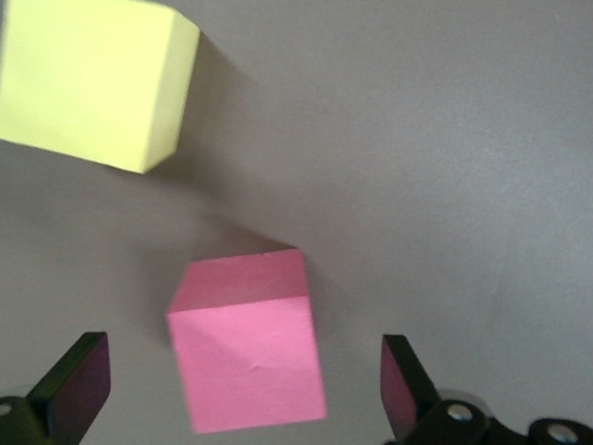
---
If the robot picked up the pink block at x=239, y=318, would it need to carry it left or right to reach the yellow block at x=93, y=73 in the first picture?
left
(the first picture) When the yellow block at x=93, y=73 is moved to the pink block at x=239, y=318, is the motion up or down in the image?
down
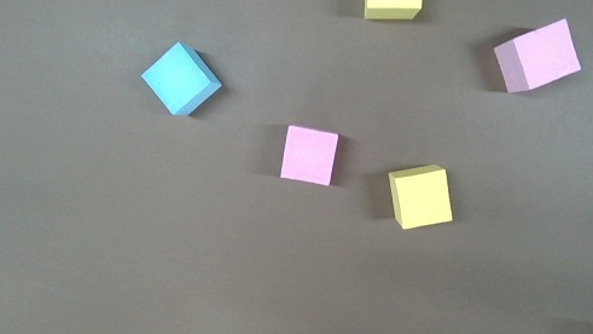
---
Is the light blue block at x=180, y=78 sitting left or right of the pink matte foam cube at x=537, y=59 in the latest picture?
left
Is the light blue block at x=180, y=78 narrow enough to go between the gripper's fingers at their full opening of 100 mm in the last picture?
yes
